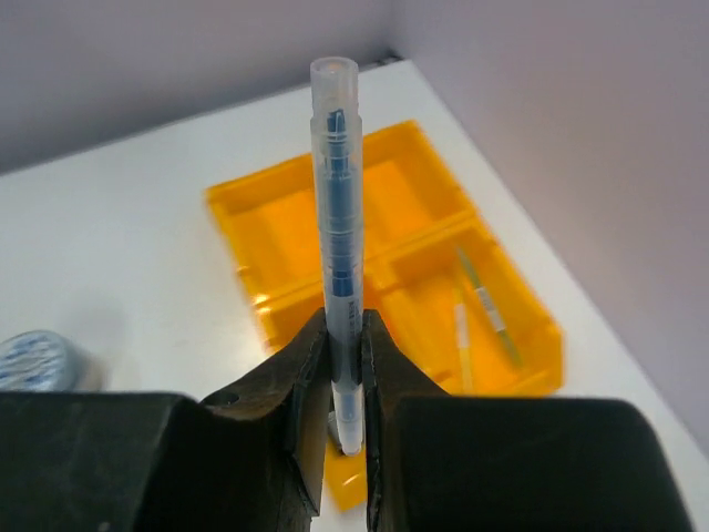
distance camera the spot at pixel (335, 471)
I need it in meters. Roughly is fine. Estimated at 0.36 m.
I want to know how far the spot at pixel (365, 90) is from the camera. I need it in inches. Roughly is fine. That's 24 in.
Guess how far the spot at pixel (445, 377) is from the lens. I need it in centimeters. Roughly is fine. About 36 cm.
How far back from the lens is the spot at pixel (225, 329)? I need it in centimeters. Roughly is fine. About 45 cm.
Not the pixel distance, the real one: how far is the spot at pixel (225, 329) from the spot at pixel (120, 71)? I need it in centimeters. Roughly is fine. It's about 35 cm.
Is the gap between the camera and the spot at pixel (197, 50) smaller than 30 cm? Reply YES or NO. NO.
